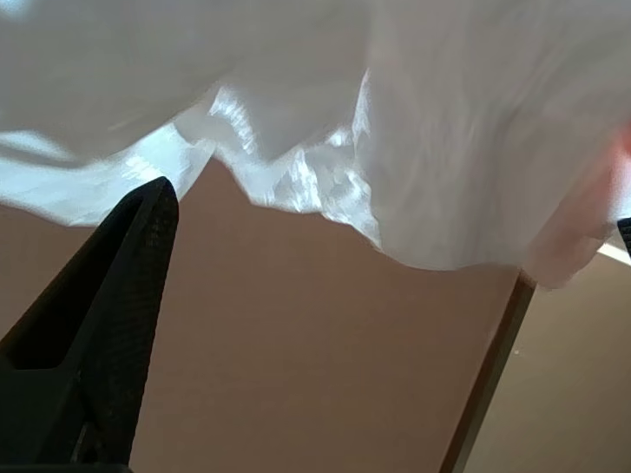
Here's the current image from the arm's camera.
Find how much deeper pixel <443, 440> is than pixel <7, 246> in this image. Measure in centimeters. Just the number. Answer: 19
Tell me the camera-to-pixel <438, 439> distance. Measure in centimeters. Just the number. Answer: 50
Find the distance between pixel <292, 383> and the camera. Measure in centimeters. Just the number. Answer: 41
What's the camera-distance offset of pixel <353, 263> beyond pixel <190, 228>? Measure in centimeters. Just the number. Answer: 6
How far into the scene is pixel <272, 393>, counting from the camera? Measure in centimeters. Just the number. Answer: 40
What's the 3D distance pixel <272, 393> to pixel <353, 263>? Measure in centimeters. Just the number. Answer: 11
